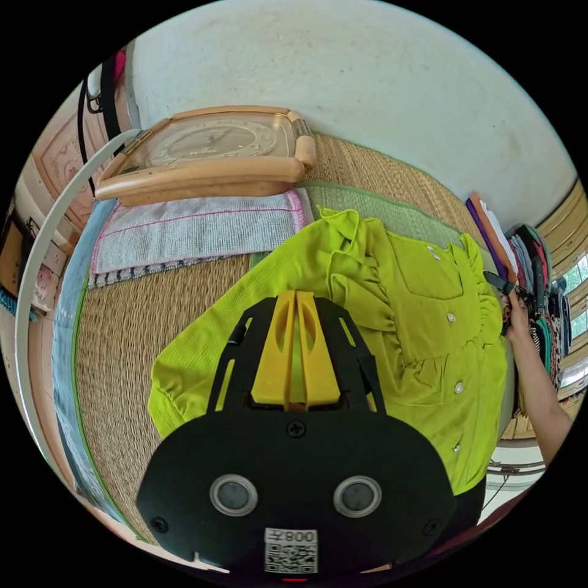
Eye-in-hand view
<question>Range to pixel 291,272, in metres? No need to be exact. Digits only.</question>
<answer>0.24</answer>
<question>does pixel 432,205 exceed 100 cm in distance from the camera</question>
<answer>no</answer>
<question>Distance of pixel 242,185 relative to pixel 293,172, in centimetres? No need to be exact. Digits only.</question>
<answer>9</answer>
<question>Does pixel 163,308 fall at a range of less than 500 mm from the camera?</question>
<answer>yes</answer>
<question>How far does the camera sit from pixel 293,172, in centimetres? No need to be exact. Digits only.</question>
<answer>24</answer>
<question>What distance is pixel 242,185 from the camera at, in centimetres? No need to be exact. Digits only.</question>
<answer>26</answer>
